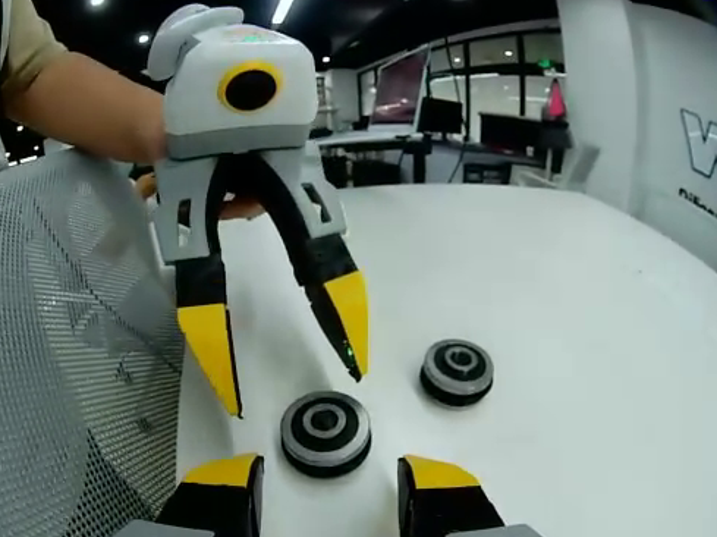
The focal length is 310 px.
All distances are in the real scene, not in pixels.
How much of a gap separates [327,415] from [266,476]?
42 millimetres

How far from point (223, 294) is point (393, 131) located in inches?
29.61

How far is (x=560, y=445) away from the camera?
0.125 m

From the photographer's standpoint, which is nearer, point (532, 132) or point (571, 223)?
point (571, 223)

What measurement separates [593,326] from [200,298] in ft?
0.991

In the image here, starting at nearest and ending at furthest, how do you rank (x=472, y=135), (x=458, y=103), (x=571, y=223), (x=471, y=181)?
(x=571, y=223) → (x=471, y=181) → (x=458, y=103) → (x=472, y=135)

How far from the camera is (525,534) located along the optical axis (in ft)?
0.133

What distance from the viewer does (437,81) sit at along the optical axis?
3.698 metres

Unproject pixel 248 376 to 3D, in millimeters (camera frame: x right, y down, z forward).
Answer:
(-67, 66, 174)

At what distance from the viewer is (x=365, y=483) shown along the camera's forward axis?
4.55 inches

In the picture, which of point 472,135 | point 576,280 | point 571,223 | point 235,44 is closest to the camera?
point 235,44

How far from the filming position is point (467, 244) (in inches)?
14.43

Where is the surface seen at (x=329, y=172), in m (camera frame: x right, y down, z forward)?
(-0.308, -1.069, 3.318)

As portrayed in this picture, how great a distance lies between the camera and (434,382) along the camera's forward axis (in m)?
0.156

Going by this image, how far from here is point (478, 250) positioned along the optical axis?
13.91 inches

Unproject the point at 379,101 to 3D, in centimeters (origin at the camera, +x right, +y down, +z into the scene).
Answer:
(7.3, -52.1, 87.0)

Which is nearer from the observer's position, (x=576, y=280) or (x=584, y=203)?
(x=576, y=280)

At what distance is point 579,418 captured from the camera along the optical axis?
5.47 inches

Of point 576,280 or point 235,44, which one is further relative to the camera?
point 576,280

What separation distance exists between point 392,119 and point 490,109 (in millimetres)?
3373

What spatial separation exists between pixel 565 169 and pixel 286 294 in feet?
7.644

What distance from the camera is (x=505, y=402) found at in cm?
15.7

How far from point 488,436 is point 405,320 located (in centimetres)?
11.0
